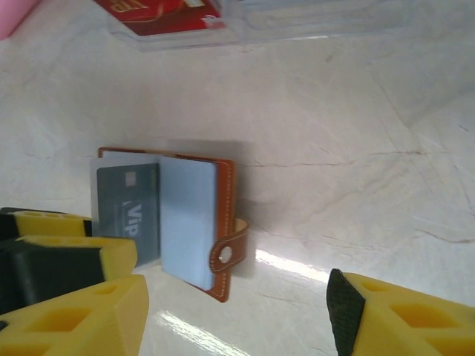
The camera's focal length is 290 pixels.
To center on the grey VIP card at (126, 211), the arm must translate left.
